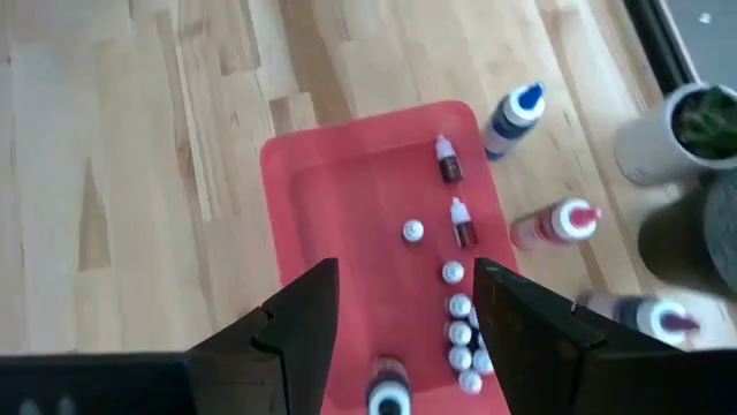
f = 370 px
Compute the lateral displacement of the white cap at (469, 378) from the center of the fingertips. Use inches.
right by 2.6 inches
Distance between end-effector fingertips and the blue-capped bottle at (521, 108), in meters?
0.228 meters
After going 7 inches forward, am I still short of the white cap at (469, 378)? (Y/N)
N
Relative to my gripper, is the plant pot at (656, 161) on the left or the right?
right
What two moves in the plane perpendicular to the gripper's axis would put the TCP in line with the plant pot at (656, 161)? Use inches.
right by 9.4 inches, down by 0.8 inches
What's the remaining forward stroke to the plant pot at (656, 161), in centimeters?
22.8 centimeters
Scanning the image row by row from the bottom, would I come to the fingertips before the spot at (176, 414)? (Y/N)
N
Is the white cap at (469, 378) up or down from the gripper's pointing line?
down
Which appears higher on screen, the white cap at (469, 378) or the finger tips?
the finger tips
